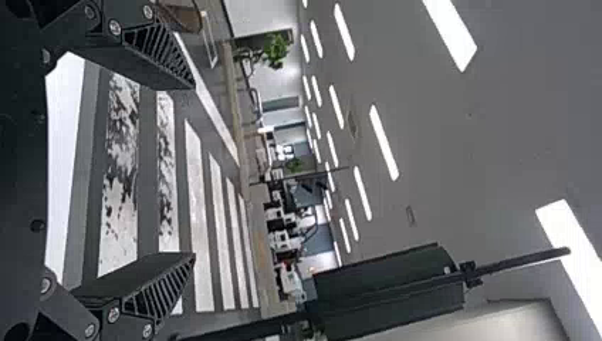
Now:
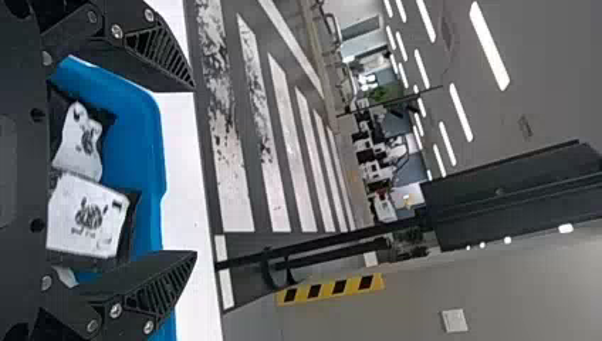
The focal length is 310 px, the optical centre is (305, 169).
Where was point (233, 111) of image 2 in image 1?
[134, 179]
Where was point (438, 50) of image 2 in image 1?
[345, 136]
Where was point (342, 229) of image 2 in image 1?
[243, 305]
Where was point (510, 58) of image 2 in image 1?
[399, 156]
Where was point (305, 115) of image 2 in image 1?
[217, 183]
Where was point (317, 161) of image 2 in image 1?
[223, 231]
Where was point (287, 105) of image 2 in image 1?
[198, 173]
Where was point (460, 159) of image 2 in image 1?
[362, 236]
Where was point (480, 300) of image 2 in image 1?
out of view
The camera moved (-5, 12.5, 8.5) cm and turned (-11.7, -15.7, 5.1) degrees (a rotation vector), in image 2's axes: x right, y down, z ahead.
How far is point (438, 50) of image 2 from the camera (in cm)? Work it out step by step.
Match in image 1: (345, 136)
Lens distortion: small
Without the rotation = (345, 136) rotated by (11.7, 15.7, -5.1) degrees = (435, 56)
Disparity in y = 56 − 50 = 6 px, too small to triangulate
Estimated depth ≈ 637.2 cm
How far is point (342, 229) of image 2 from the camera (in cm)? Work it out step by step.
Match in image 1: (243, 305)
Lens distortion: small
Without the rotation = (243, 305) rotated by (11.7, 15.7, -5.1) degrees = (339, 234)
Disparity in y = 234 − 229 = 5 px, too small to triangulate
Estimated depth ≈ 513.4 cm
